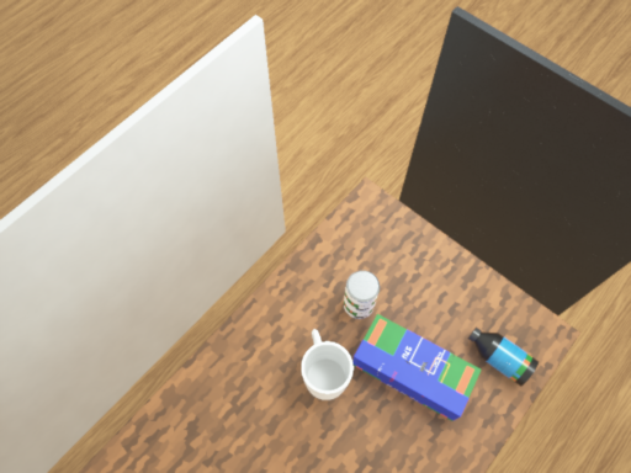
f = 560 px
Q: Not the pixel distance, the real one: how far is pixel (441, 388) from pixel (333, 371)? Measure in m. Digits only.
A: 0.219
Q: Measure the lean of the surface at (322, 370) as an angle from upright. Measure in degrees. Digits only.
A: 90
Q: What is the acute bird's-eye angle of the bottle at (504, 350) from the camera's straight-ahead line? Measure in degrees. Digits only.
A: 52
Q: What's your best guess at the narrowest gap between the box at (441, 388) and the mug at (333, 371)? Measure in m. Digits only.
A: 0.013
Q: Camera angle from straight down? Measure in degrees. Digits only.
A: 25
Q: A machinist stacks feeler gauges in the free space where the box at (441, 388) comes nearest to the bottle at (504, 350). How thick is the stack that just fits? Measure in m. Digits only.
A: 0.035
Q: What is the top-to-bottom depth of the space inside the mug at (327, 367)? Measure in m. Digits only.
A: 0.106
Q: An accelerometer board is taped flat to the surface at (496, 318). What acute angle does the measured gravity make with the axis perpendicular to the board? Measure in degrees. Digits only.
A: 0
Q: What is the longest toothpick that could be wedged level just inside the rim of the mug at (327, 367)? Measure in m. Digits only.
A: 0.087
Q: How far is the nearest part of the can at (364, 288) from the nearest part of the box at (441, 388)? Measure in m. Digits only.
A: 0.019
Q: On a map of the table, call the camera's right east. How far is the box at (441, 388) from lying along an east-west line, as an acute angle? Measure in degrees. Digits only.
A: 30
